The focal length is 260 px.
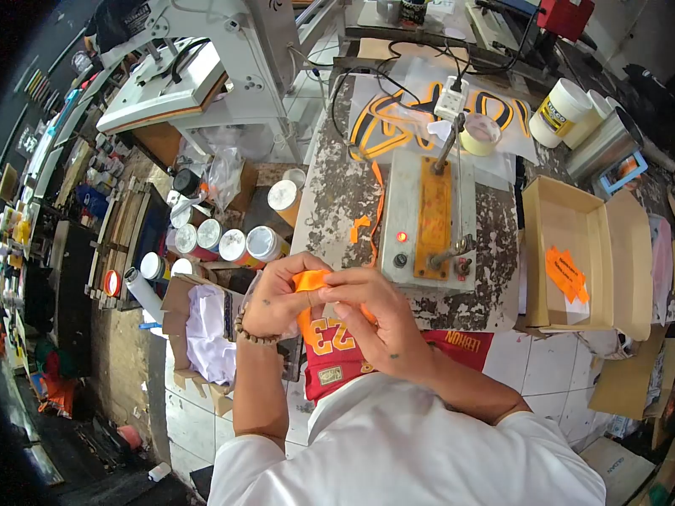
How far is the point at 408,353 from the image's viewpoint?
24.8 cm

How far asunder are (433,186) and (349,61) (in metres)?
0.502

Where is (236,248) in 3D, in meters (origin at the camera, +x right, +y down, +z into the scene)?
(-0.294, -0.012, 0.715)

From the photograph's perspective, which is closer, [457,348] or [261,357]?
[261,357]

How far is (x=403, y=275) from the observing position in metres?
0.280

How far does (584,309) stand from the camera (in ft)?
1.114

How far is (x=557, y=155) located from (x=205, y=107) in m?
0.901

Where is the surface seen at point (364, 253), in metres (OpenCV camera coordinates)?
(0.044, 0.001, 0.422)

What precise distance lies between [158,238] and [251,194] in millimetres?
435

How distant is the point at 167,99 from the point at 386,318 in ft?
2.472

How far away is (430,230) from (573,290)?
375 millimetres

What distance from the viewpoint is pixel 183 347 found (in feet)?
2.174

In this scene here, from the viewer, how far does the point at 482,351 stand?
0.537 meters

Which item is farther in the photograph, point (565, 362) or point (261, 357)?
point (565, 362)

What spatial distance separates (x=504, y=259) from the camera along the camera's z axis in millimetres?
390

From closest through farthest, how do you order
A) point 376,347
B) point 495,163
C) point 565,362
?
1. point 376,347
2. point 495,163
3. point 565,362

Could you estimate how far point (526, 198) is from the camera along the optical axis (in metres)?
0.394

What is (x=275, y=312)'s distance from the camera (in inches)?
11.22

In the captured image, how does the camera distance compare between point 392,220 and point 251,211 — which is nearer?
point 392,220

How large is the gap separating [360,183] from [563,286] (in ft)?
1.462

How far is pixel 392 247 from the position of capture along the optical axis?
0.291 meters

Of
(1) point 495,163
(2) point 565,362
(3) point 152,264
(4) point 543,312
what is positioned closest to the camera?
(4) point 543,312

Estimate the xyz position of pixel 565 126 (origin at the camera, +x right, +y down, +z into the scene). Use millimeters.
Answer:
(470, -275, 338)
